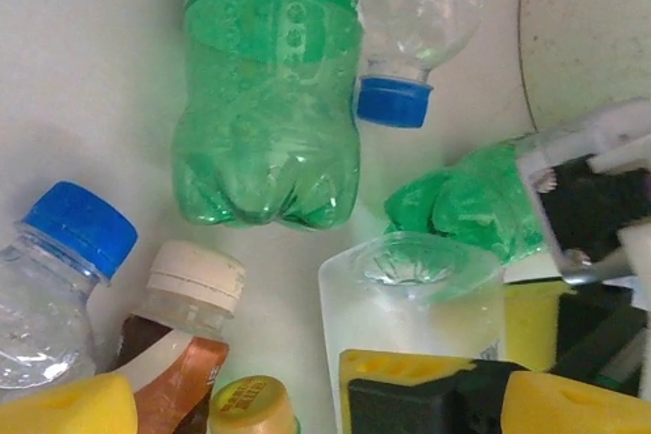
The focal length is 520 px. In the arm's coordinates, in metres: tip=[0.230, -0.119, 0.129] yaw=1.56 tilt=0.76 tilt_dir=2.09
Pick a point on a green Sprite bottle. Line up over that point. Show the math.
Green Sprite bottle: pixel (271, 66)
Spot straight below the gripper: (138, 299)
Error right in the picture ≈ 0.031 m
Error up in the picture ≈ 0.070 m
Picture right, in the arm's axes = (cos(yaw), sin(yaw)) = (cos(1.56), sin(1.56)) = (0.011, 1.000)
Picture up, in the arm's axes = (-sin(yaw), cos(yaw)) = (-1.000, 0.011)
Move = error right * picture right + error up * picture up = 0.031 * (0.011, 1.000) + 0.070 * (-1.000, 0.011) = (-0.070, 0.032) m
New position = tip + move = (0.230, -0.119) + (-0.070, 0.032) = (0.160, -0.087) m
Distance to move = sqrt((-0.070)^2 + 0.032^2) = 0.077 m
Lined up before moving (within 0.02 m)? 0.077 >= 0.02, so no
